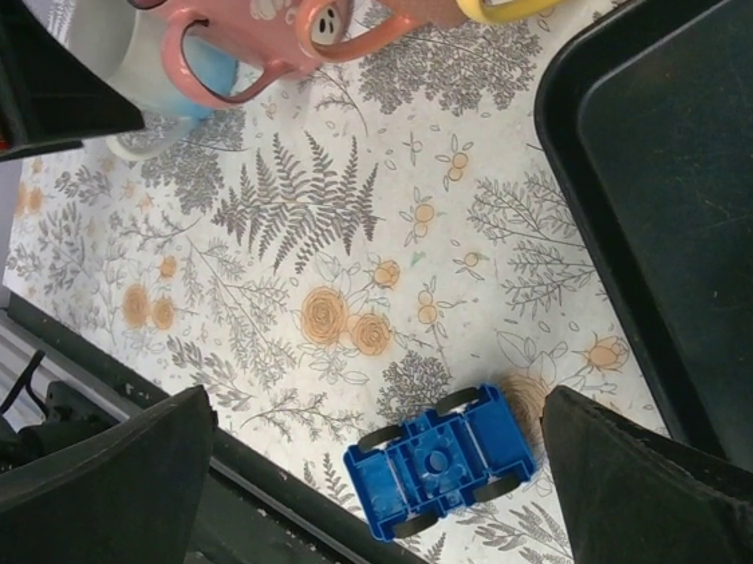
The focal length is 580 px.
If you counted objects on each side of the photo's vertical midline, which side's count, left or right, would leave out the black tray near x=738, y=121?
Left.
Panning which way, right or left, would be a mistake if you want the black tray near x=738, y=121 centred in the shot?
Left.
